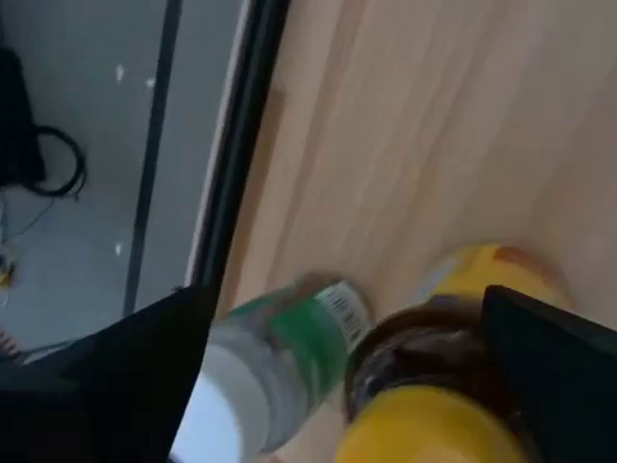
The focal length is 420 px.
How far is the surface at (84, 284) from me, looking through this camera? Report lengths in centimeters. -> Roughly 193.9 cm
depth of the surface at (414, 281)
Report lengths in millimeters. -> Roughly 225 mm
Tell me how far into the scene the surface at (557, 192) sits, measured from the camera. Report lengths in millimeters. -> Roughly 184 mm
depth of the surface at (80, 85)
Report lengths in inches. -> Roughly 66.2 in
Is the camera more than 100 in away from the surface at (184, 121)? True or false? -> False
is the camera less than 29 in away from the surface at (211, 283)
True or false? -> True
